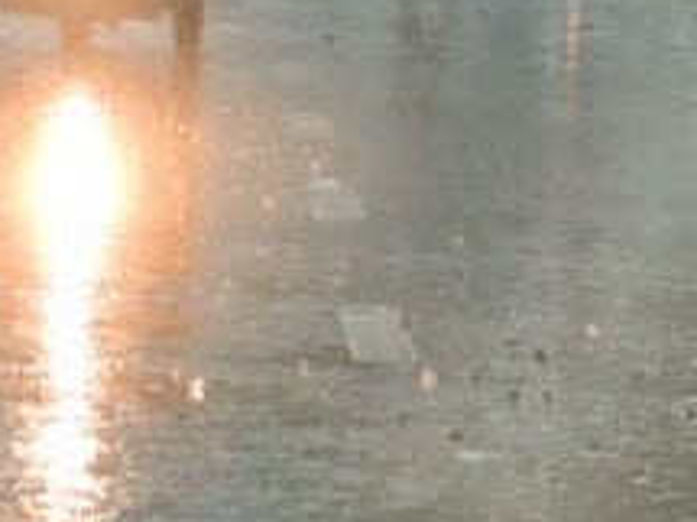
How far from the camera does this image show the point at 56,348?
1357 centimetres

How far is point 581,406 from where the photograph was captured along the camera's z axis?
503 inches

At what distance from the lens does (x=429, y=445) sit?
39.3 ft

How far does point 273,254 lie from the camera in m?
16.4

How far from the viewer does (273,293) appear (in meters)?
15.2

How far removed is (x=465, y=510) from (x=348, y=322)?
354 centimetres

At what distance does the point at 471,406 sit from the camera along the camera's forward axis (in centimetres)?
1268

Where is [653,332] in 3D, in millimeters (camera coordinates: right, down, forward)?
(898, 210, 14441)

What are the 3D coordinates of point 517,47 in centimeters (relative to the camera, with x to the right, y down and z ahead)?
(100, -127, 2914)

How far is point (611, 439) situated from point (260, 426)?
0.87 meters

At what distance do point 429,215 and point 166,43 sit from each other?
10588 mm

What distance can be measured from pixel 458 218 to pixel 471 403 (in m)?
5.19

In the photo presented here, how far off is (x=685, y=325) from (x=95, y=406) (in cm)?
275

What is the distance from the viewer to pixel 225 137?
21.4 m

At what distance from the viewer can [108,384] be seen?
1284cm

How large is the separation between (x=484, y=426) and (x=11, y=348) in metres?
1.75

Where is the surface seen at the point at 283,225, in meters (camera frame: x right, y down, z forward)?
(-0.23, -0.13, 17.39)

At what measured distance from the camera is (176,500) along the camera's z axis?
10950 millimetres
